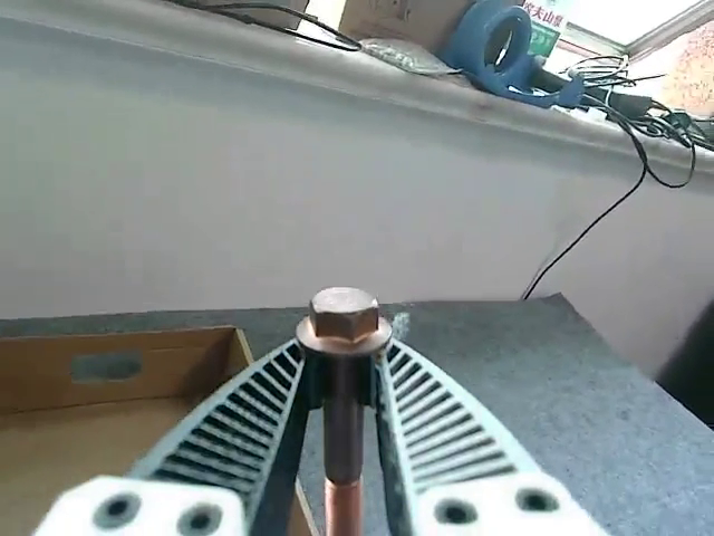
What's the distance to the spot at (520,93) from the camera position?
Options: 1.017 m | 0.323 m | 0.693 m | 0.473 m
0.473 m
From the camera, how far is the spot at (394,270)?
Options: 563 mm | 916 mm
563 mm
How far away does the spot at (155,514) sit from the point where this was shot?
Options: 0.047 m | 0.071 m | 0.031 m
0.071 m
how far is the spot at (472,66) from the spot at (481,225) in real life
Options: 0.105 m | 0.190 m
0.190 m
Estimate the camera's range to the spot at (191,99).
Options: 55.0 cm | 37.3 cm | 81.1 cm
37.3 cm
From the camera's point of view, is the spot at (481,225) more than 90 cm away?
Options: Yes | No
No
